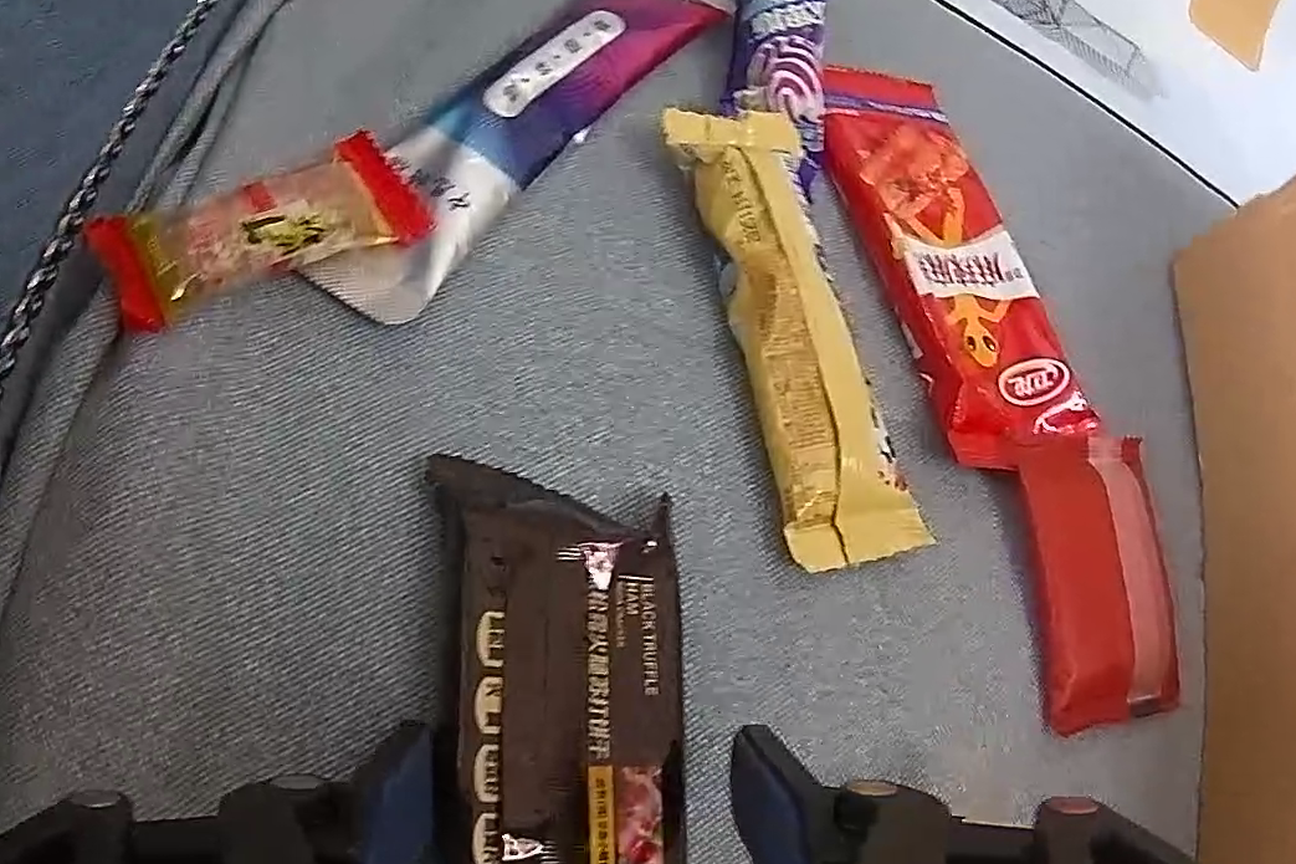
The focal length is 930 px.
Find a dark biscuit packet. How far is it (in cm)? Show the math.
Position in the image: (562, 787)
Edges: (451, 729), (680, 720)
Size in pixels = √((680 − 451)² + (729 − 720)²) = 229 px
Actual size ≈ 4.1 cm
Depth = focal length × actual size ÷ size in pixels = 930 × 4.1 ÷ 229 = 16.7 cm
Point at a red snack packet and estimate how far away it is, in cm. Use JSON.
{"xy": [1003, 388], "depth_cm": 23.5}
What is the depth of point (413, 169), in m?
0.20
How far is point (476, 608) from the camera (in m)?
0.17
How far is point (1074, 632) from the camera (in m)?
0.22
